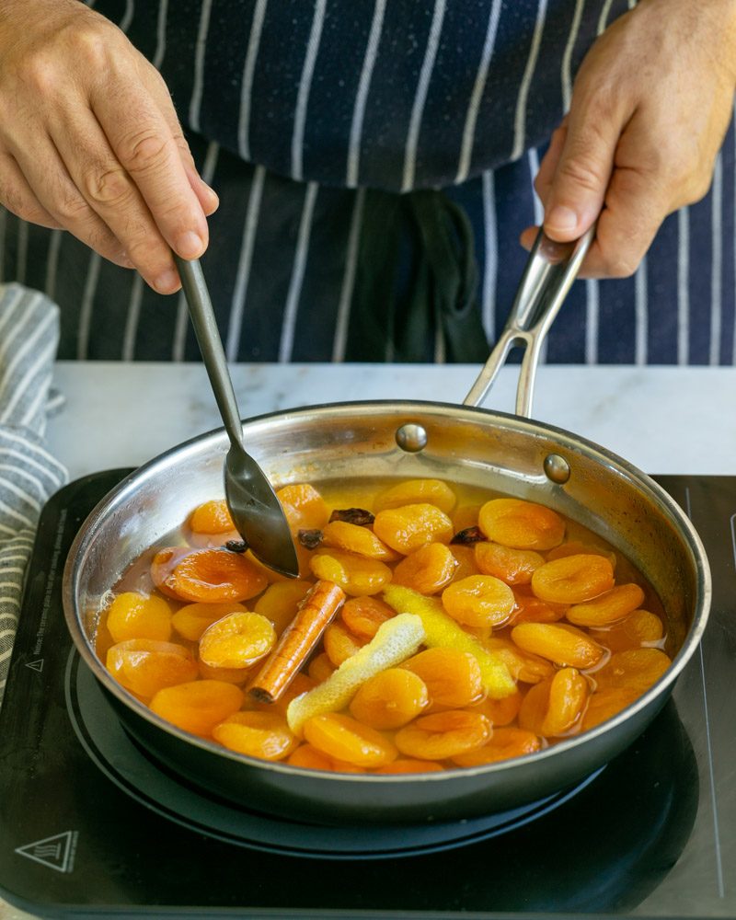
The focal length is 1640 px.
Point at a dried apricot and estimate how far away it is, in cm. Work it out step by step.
Location: (213, 577)
Edge pixels: (152, 573), (267, 580)
Size in the image = sqrt((267 - 152)**2 + (580 - 573)**2) = 115 px
Real size ~ 4.9 cm
Distance = focal length * real size / size in the image = 1640 * 4.9 / 115 = 69.9 cm
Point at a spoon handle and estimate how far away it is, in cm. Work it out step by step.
Location: (211, 345)
Edge pixels: (183, 258), (238, 444)
Size in the image = sqrt((238 - 183)**2 + (444 - 258)**2) = 194 px
Real size ~ 7.9 cm
Distance = focal length * real size / size in the image = 1640 * 7.9 / 194 = 66.8 cm
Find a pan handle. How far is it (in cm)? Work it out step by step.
Location: (533, 314)
Edge pixels: (477, 404), (593, 224)
Size in the image = sqrt((593 - 477)**2 + (404 - 224)**2) = 214 px
Real size ~ 10.1 cm
Distance = focal length * real size / size in the image = 1640 * 10.1 / 214 = 77.4 cm
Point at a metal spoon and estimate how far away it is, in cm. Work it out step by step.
Location: (237, 462)
Edge pixels: (185, 260), (276, 569)
Size in the image = sqrt((276 - 185)**2 + (569 - 260)**2) = 322 px
Real size ~ 13.8 cm
Distance = focal length * real size / size in the image = 1640 * 13.8 / 322 = 70.3 cm
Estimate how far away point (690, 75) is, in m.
0.82
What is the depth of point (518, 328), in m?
0.76
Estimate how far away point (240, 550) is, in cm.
72.1
